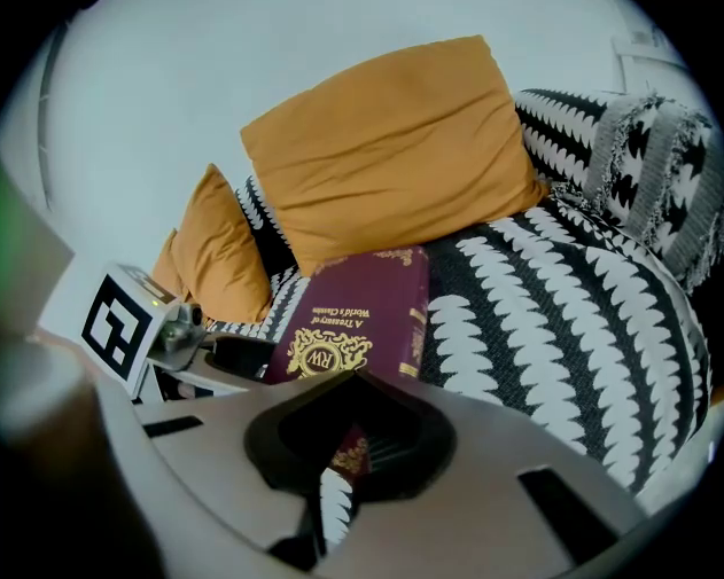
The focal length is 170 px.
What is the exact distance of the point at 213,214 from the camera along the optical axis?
27.9 cm

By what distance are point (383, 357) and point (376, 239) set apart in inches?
7.44

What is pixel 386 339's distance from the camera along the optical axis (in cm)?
13.9

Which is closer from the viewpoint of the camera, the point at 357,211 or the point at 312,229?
the point at 357,211

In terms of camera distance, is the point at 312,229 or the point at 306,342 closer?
the point at 306,342

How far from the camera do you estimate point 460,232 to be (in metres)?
0.237

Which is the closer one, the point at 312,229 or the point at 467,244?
the point at 467,244

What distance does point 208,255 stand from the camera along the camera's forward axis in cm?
30.0

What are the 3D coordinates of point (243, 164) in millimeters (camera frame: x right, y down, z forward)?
(-358, -379, 391)

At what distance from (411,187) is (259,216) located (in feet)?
1.417

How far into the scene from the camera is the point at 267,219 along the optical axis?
0.441 meters

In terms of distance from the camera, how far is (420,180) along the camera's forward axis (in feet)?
0.707

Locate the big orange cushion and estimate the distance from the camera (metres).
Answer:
[391, 146], 0.205 metres

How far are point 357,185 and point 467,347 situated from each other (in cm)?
25.7

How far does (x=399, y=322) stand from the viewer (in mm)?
144

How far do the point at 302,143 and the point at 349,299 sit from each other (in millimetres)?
262

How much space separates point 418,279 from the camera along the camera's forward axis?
16.5 centimetres

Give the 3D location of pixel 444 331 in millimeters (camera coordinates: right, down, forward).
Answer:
(84, 43, 163)
